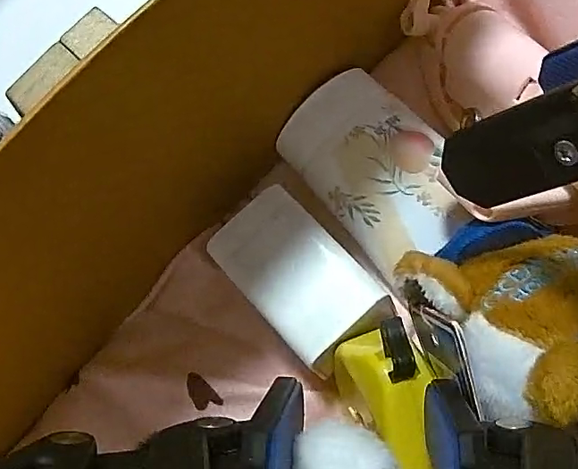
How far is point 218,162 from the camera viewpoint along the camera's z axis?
22.2 centimetres

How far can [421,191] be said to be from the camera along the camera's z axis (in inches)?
8.56

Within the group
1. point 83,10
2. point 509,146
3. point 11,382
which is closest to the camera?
point 509,146

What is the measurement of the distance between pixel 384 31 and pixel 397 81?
0.066ft

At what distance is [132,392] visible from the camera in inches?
9.01

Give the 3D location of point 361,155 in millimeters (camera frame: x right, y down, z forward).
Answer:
(25, -27, 226)

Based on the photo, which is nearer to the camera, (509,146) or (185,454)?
(185,454)

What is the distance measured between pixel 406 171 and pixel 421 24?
0.208 ft

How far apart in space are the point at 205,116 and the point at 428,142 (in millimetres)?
77

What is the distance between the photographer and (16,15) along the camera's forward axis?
29.1cm

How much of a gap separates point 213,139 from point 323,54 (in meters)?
0.050

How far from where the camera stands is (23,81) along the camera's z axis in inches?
8.40

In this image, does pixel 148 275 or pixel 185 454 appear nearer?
pixel 185 454

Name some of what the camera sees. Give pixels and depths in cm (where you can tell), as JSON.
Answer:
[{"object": "orange plush toy", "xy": [546, 320]}, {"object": "orange box", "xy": [154, 141], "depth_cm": 18.5}, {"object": "peach-print tube", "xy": [367, 160], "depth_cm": 22.5}, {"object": "white case", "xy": [292, 267], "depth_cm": 21.7}]

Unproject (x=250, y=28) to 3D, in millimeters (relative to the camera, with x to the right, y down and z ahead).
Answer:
(-12, -58, 181)

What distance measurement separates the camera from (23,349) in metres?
0.201

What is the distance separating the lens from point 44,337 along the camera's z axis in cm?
20.7

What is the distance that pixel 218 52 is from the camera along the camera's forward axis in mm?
178
